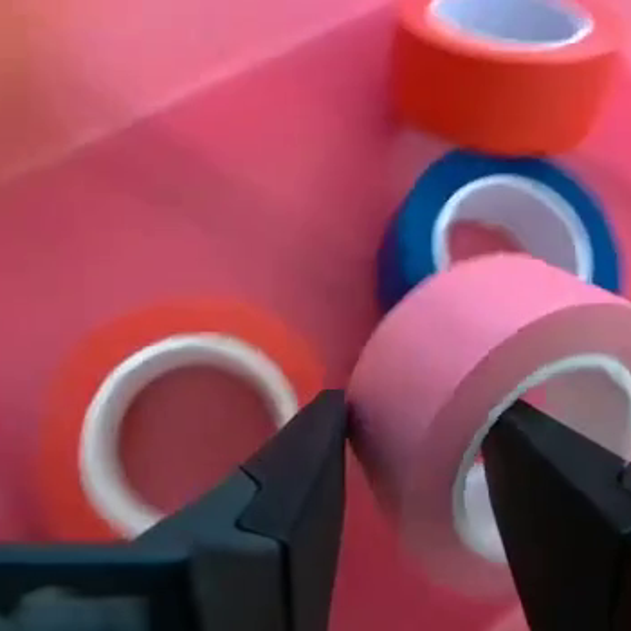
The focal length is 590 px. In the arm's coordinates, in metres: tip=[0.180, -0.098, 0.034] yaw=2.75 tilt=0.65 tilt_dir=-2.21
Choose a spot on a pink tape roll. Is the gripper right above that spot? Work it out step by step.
Pink tape roll: pixel (503, 330)
Spot straight below the gripper: (427, 421)
Offset right in the image ~ 0.008 m
Offset up in the image ~ 0.013 m
Image right, in the arm's axes = (cos(yaw), sin(yaw)) = (cos(2.75), sin(2.75)) = (-0.924, 0.382)
Image up, in the arm's axes = (-sin(yaw), cos(yaw)) = (-0.382, -0.924)
Move = offset right * image right + offset up * image up = 0.008 * (-0.924, 0.382) + 0.013 * (-0.382, -0.924) = (-0.012, -0.009) m
Target = tip + move = (0.180, -0.098) + (-0.012, -0.009) = (0.168, -0.107) m
Distance to move = sqrt((-0.012)**2 + (-0.009)**2) = 0.015 m
Lined up (within 0.02 m)? 0.015 < 0.02, so yes
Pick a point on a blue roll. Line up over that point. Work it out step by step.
Blue roll: pixel (514, 195)
Spot straight below the gripper: (427, 421)
Offset right in the image ~ 0.033 m
Offset up in the image ~ 0.062 m
Image right, in the arm's axes = (cos(yaw), sin(yaw)) = (cos(2.75), sin(2.75)) = (-0.924, 0.382)
Image up, in the arm's axes = (-sin(yaw), cos(yaw)) = (-0.382, -0.924)
Move = offset right * image right + offset up * image up = 0.033 * (-0.924, 0.382) + 0.062 * (-0.382, -0.924) = (-0.054, -0.045) m
Target = tip + move = (0.180, -0.098) + (-0.054, -0.045) = (0.126, -0.143) m
Distance to move = sqrt((-0.054)**2 + (-0.045)**2) = 0.070 m
Lined up to begin with (within 0.02 m)? 0.070 >= 0.02, so no
